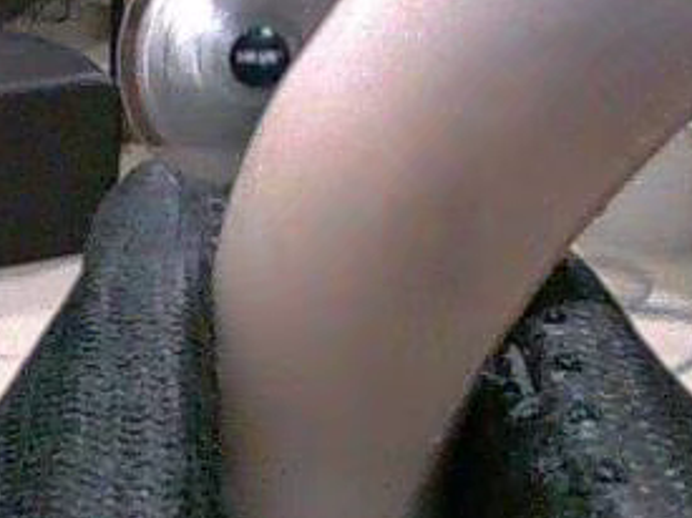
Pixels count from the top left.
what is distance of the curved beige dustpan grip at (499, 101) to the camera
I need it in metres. Roughly 0.061 metres.
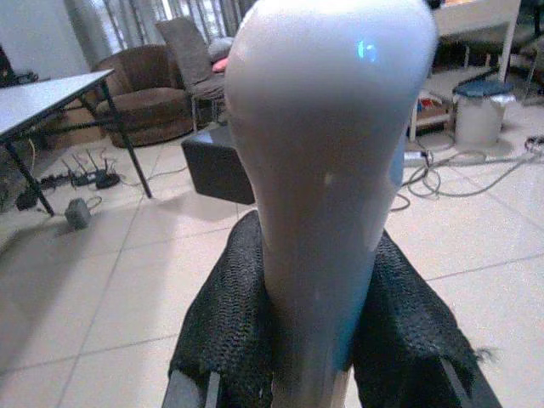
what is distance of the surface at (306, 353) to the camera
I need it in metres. Roughly 0.065 metres.
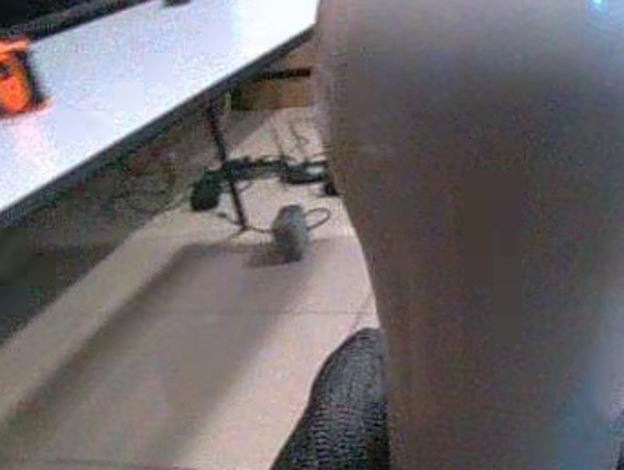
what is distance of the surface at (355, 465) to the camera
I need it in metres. Roughly 0.063 metres.
